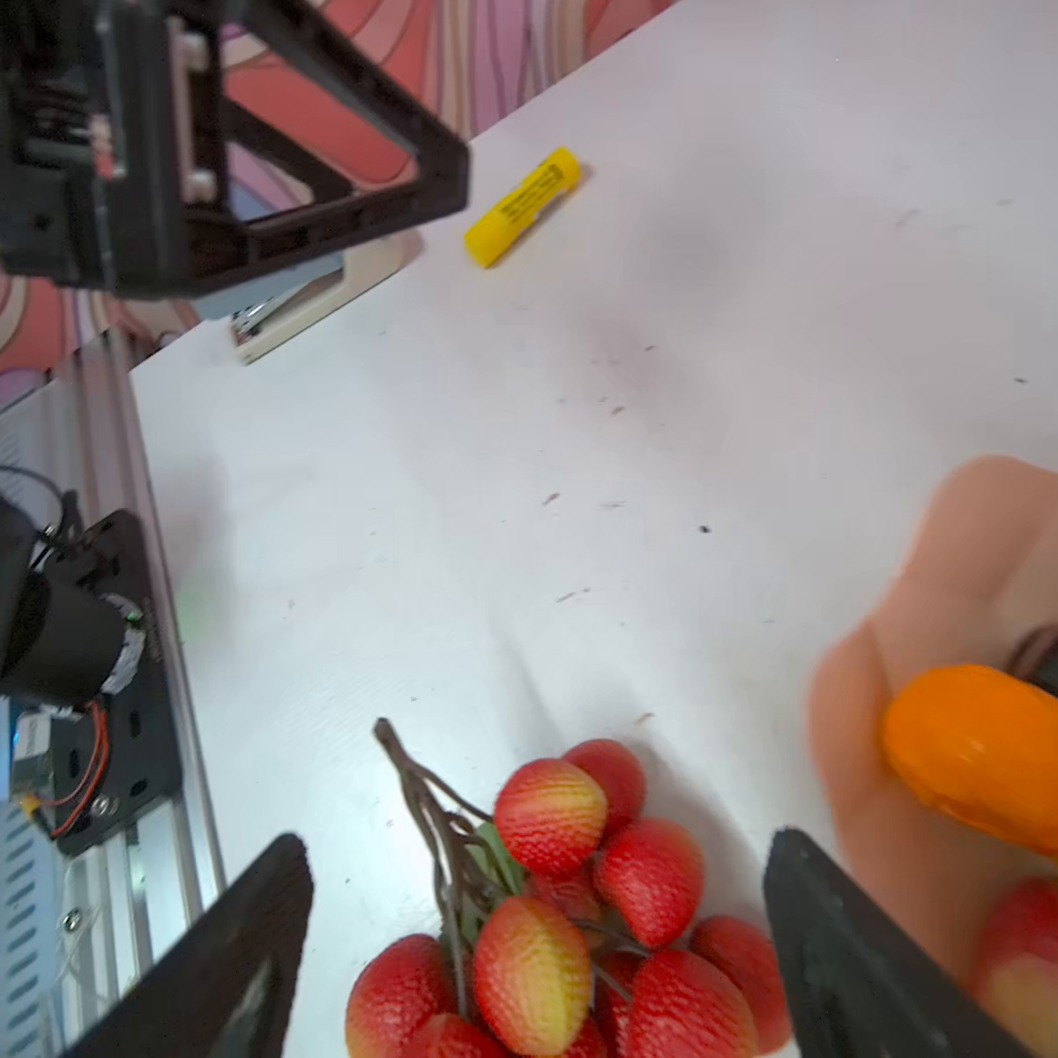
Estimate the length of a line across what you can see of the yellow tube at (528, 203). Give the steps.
Physical size ≈ 10.2 cm
Endpoints: (472, 256), (577, 158)
Size in pixels = √((577 - 472)² + (256 - 158)²) = 144 px
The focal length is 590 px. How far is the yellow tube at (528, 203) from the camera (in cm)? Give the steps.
Depth = focal length × physical size / size in pixels = 590 × 10.2 / 144 = 41.8 cm
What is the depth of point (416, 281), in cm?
44.7
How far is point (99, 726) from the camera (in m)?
0.336
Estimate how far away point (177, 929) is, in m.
0.291
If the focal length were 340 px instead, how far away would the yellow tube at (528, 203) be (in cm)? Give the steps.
Depth = focal length × physical size / size in pixels = 340 × 10.2 / 144 = 24.1 cm
